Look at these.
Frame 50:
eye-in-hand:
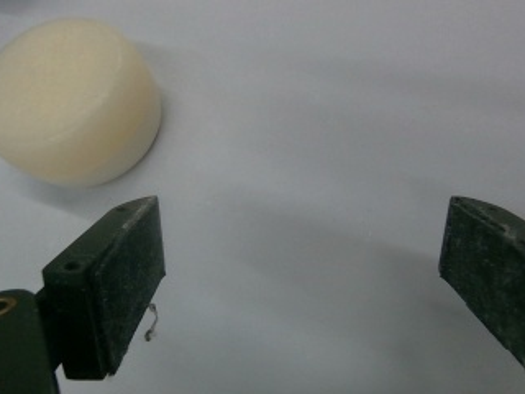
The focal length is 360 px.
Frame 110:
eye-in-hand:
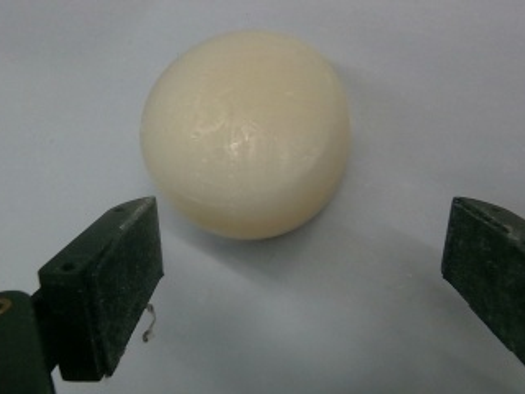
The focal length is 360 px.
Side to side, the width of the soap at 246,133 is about 64 mm.
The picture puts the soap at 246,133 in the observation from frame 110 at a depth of 101 mm.
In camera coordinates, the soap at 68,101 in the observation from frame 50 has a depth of 125 mm.
